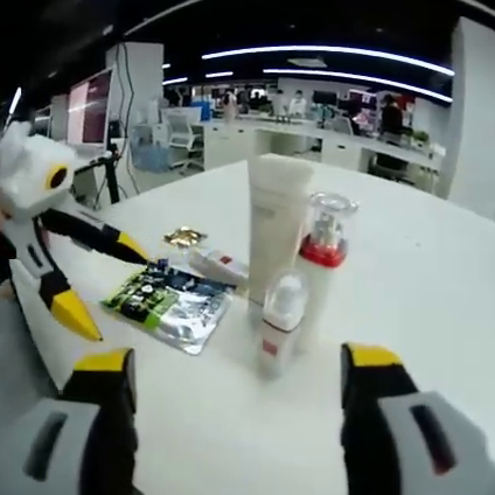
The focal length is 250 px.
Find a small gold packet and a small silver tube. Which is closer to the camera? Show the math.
Small gold packet: at (183, 237), depth: about 45.1 cm
Small silver tube: at (217, 266), depth: about 33.9 cm
Compare the depths: 33.9 < 45.1
Answer: small silver tube
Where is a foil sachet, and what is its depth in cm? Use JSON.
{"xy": [171, 302], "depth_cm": 30.1}
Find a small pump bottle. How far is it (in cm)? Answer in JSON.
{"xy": [280, 325], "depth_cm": 17.4}
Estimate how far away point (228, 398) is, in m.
0.196
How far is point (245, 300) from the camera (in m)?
0.315
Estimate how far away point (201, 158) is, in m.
3.495
